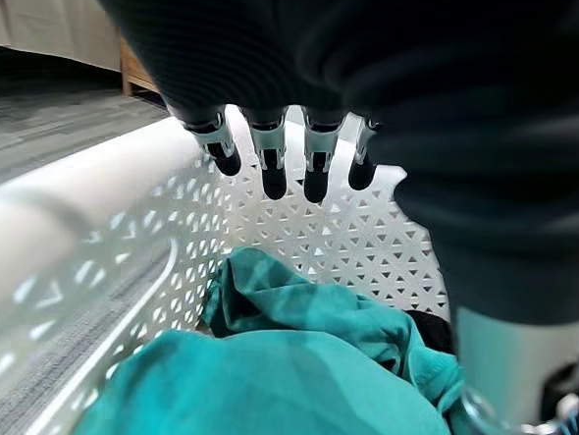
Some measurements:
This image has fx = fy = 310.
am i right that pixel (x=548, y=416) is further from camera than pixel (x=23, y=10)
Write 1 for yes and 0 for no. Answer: 0
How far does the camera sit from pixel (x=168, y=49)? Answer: 3 inches or so.
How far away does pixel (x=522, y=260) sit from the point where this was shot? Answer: About 2 inches.
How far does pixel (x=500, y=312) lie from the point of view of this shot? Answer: 2 inches.
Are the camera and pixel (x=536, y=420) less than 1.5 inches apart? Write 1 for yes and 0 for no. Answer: 0
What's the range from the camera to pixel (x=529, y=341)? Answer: That's 2 inches.
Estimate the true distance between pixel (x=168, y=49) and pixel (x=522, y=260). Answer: Around 3 inches.
